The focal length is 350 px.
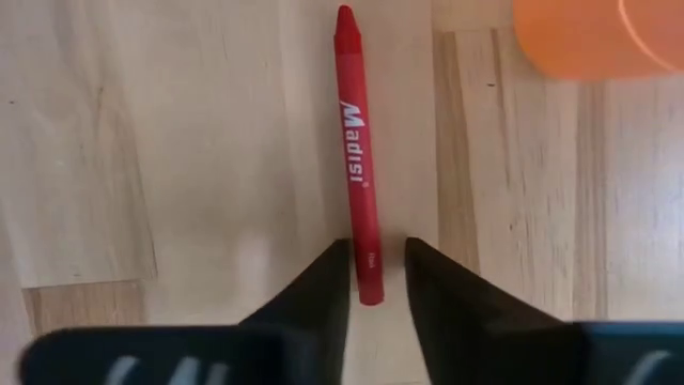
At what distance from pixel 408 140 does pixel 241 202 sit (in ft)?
0.175

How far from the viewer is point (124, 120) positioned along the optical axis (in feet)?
0.328

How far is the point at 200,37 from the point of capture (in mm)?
97

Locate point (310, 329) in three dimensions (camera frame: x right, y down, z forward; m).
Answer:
(-0.006, 0.022, 0.055)

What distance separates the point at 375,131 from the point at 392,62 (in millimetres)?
20

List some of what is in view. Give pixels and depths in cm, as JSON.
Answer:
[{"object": "red crayon", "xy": [356, 160], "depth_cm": 9.3}]

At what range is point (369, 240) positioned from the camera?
0.318ft

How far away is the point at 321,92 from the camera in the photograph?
100mm

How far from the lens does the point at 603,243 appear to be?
4.27 inches

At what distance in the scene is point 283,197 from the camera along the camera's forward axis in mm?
104

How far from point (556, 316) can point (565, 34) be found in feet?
0.277

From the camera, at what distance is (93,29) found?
0.315 feet

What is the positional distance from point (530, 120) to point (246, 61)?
85mm

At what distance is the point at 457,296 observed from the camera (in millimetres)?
68

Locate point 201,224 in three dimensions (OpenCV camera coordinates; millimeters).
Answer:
(-45, 9, 105)
